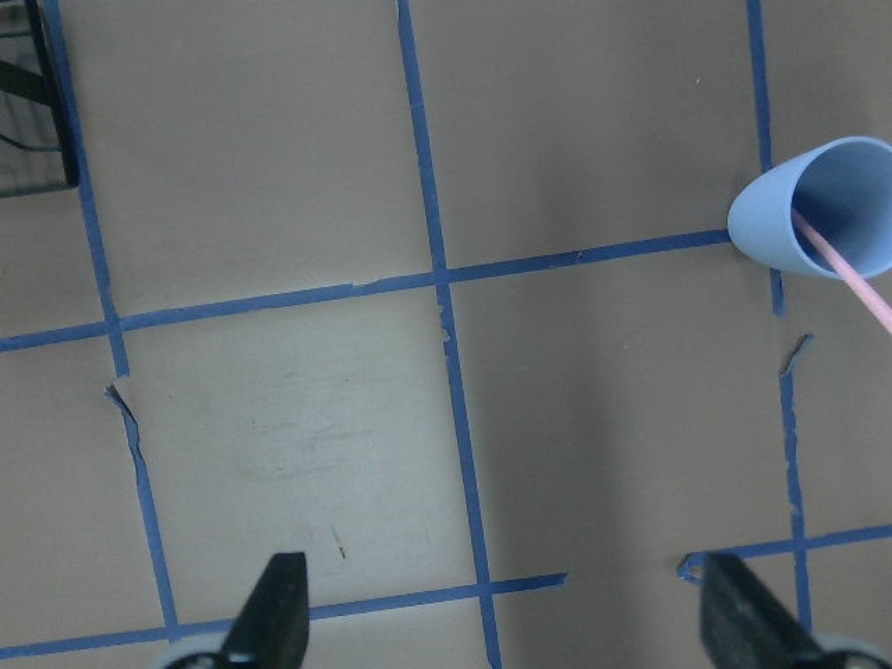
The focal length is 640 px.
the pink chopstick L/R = right
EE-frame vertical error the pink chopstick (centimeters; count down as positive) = -6
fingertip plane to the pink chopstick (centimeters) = 20
